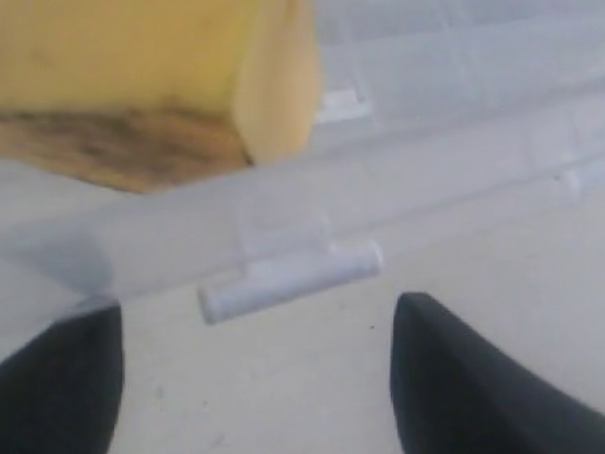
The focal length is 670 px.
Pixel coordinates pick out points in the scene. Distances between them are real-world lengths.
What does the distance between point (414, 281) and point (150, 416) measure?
0.402ft

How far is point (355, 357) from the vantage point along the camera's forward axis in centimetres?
28.1

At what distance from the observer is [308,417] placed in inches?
10.56

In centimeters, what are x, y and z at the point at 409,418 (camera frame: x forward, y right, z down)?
(11.6, 1.8, 3.2)

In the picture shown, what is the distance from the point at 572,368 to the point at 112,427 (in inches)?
9.26

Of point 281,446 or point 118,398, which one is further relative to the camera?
point 281,446

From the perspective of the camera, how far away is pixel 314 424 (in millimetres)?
268

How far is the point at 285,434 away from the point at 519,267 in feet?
0.422

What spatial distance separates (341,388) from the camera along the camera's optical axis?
275 mm

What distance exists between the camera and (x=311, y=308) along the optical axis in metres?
0.284

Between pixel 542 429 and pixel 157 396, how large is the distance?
0.204m

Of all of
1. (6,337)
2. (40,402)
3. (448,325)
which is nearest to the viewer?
(40,402)

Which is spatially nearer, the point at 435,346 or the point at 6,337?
the point at 435,346

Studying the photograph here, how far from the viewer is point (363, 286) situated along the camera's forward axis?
0.960 feet

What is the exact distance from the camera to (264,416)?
0.265 metres

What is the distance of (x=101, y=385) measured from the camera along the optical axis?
103 mm

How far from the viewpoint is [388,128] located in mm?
284

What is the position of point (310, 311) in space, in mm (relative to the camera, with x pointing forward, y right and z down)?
(284, 3, 35)

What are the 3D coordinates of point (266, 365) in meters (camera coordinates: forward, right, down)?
(0.272, -0.015, 0.055)

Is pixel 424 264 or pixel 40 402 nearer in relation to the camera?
pixel 40 402

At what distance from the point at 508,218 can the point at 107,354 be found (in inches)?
9.77

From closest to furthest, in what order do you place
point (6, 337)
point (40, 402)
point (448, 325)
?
point (40, 402) < point (448, 325) < point (6, 337)

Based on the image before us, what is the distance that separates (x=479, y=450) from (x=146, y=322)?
199mm
